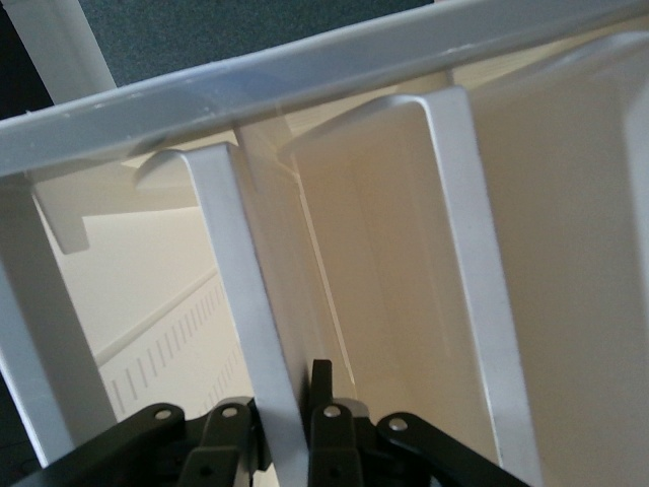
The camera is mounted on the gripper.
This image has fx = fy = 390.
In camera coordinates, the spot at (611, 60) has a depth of 122 mm.
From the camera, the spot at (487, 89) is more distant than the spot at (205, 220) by 38 mm.
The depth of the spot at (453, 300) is 127 mm.
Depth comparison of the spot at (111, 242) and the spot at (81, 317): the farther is the spot at (111, 242).
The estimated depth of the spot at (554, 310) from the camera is 192 mm.
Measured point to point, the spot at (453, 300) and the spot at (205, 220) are 80 mm apart.
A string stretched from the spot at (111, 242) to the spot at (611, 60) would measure 192 mm.
